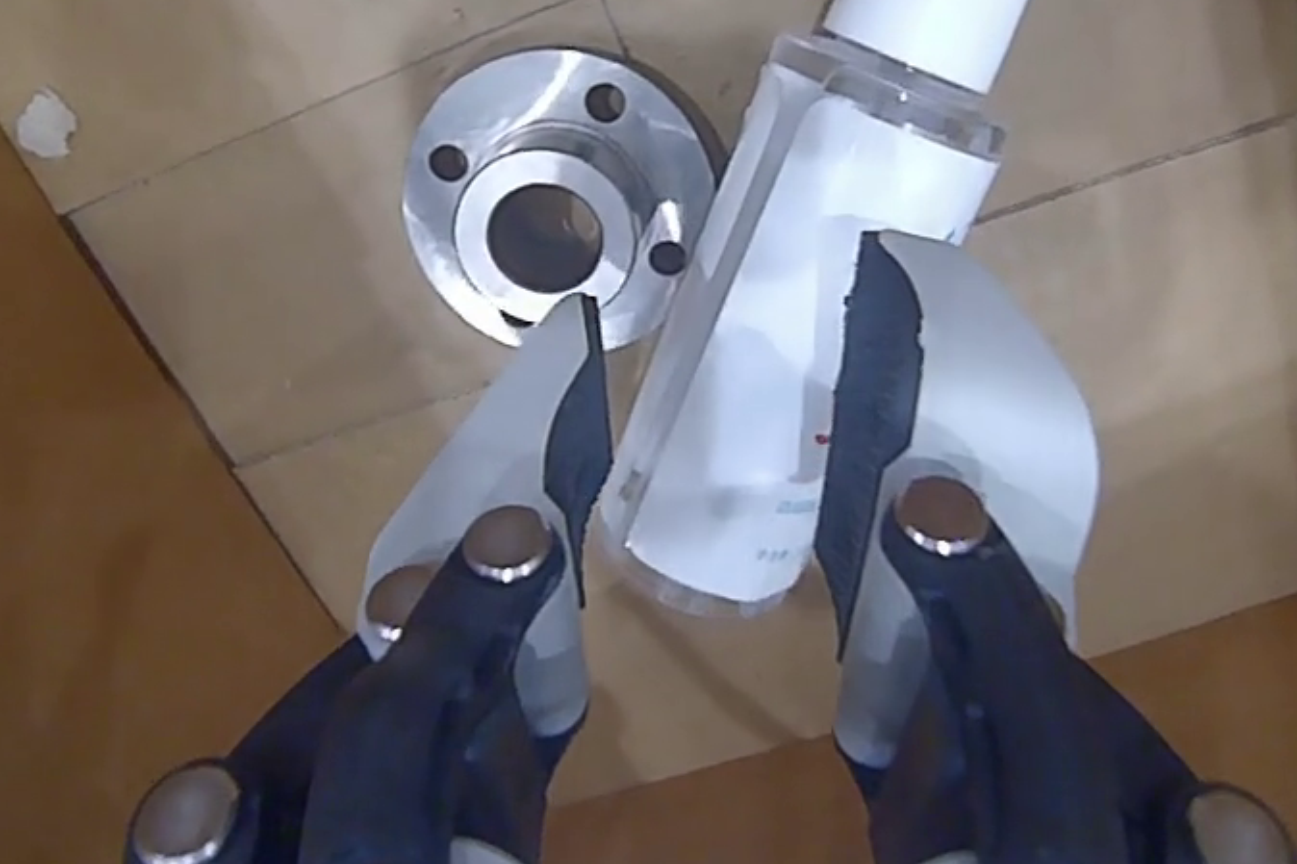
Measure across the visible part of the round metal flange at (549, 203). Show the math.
Actual size ≈ 5.4 cm
Endpoints: (499, 340), (604, 58)
Size in the image = √((604 − 499)² + (340 − 58)²) = 301 px
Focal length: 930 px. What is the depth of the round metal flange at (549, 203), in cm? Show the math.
Distance = focal length × actual size ÷ size in the image = 930 × 5.4 ÷ 301 = 16.7 cm
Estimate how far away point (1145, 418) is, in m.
0.186
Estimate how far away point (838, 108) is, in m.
0.127
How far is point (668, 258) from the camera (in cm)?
16.3
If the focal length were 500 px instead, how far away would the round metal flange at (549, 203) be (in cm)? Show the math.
Distance = focal length × actual size ÷ size in the image = 500 × 5.4 ÷ 301 = 9.0 cm
